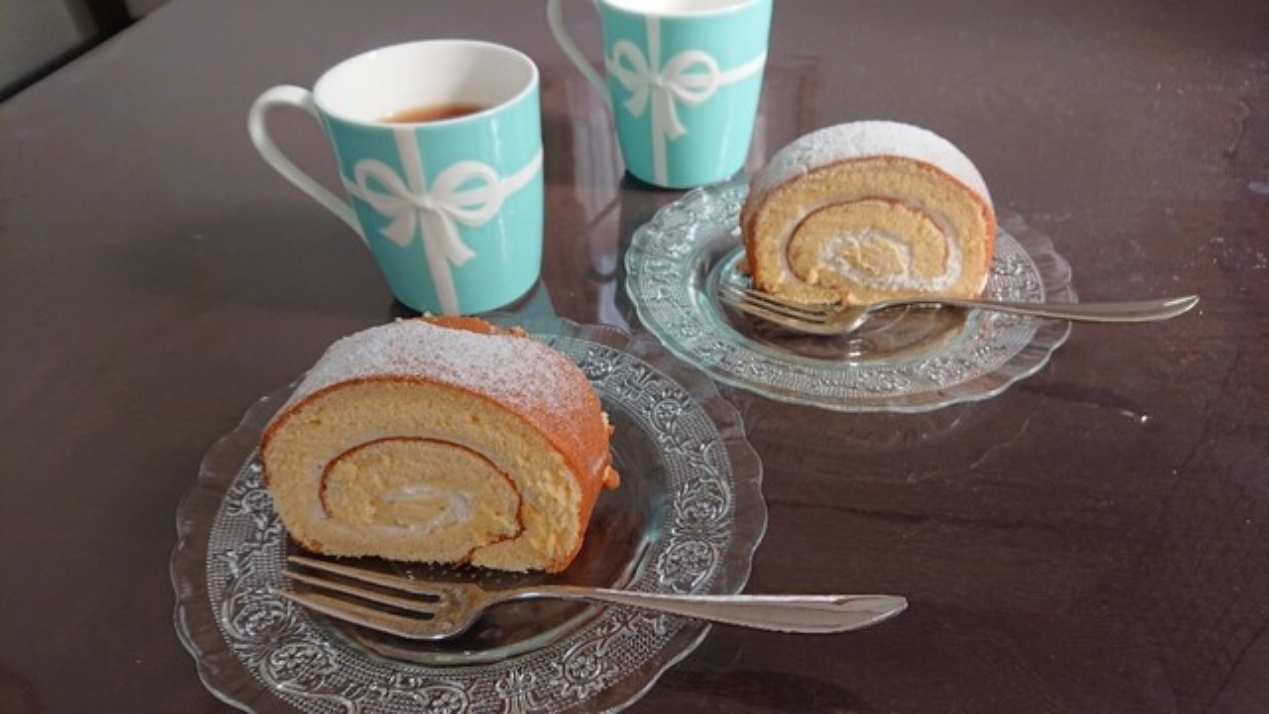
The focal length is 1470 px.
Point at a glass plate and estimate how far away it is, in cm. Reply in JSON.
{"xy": [851, 359], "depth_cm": 48.4}
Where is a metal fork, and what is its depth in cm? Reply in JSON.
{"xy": [466, 603], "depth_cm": 39.9}
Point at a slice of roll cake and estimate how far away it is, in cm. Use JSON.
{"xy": [439, 449], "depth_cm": 41.4}
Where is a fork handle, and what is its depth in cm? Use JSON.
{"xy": [752, 609], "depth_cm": 37.7}
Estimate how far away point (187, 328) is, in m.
0.517
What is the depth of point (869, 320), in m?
0.506
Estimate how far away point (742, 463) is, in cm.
43.5
